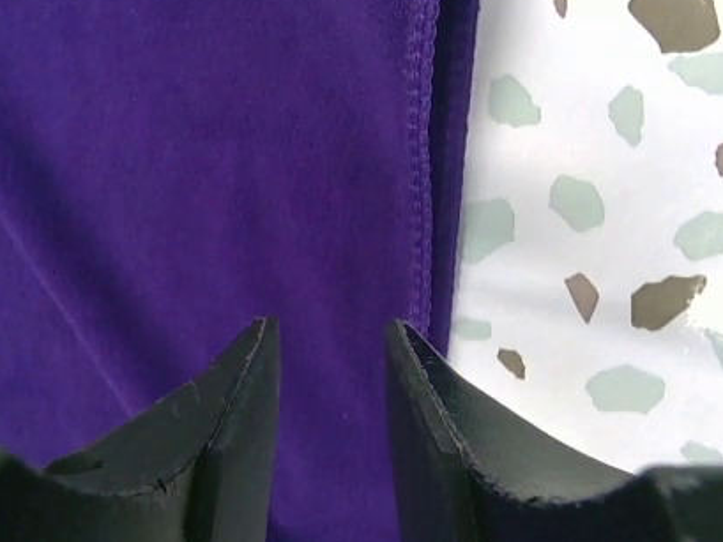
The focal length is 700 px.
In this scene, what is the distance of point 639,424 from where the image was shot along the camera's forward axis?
193 millimetres

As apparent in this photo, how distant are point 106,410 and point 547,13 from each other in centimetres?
20.1

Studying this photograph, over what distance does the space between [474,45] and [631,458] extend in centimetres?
12.1

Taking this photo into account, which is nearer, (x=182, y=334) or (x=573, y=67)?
(x=573, y=67)

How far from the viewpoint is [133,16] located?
196mm

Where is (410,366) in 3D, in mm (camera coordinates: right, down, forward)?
(8, 15, 113)

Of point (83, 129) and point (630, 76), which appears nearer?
point (630, 76)

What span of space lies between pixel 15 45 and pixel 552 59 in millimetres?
163

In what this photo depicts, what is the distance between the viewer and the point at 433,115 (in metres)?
0.18

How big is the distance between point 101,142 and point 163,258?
41 mm

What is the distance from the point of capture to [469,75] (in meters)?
0.18

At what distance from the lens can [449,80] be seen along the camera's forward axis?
0.577 ft

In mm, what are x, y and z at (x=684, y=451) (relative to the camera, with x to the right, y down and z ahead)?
(87, 49, 191)

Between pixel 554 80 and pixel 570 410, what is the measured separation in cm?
9.1

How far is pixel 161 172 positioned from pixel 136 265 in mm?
35

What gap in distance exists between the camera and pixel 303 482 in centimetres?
22.8

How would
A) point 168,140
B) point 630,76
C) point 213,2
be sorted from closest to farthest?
point 630,76
point 213,2
point 168,140

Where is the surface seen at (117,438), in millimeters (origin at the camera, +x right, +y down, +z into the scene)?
(-29, 20, 83)

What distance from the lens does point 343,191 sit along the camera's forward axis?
0.635 ft

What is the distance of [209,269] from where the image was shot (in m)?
0.22

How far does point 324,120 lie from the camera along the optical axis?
0.619 feet

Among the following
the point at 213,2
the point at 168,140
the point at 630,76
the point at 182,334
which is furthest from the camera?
the point at 182,334

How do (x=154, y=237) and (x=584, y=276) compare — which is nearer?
(x=584, y=276)
